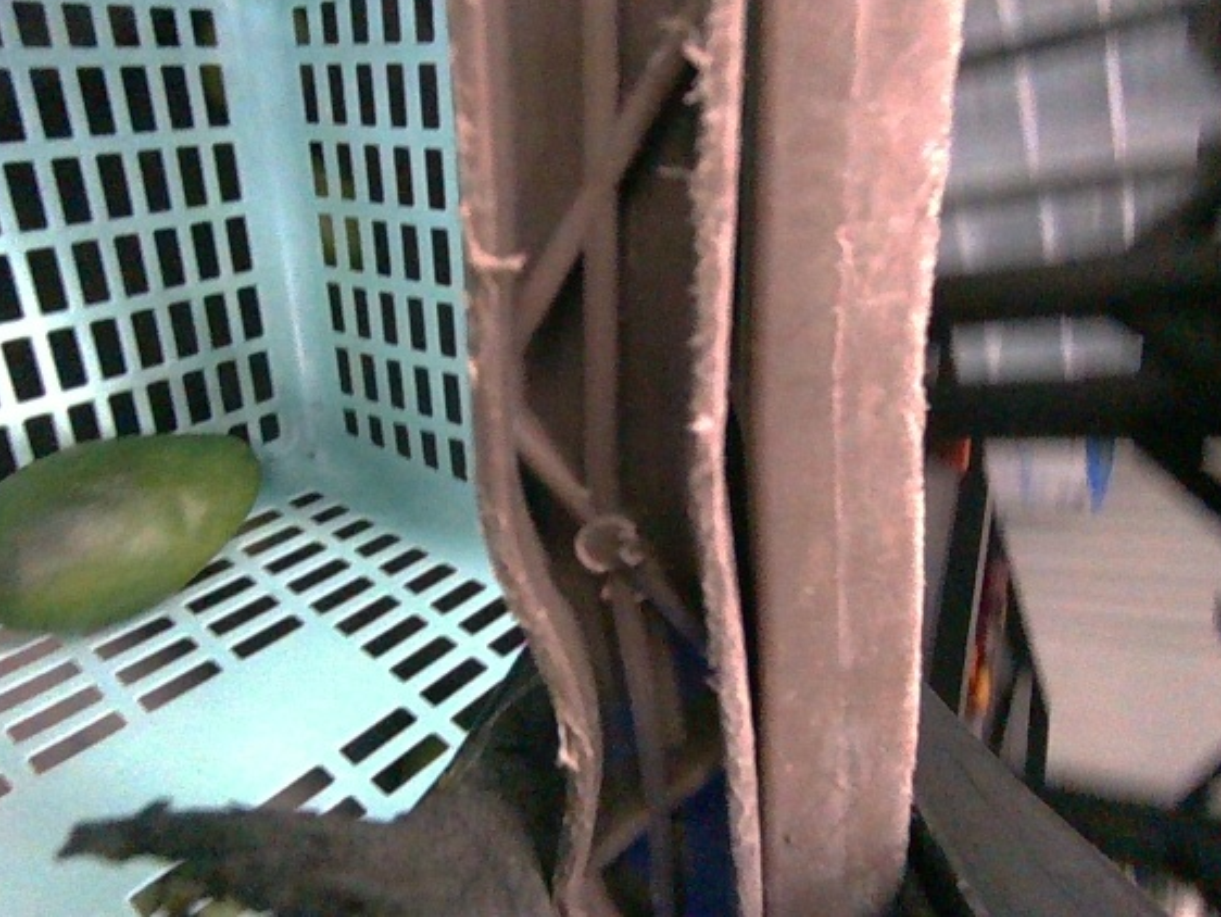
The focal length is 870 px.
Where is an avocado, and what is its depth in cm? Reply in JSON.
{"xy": [103, 529], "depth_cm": 27.4}
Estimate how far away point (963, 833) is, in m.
0.068
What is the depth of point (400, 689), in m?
0.273
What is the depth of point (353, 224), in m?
0.328
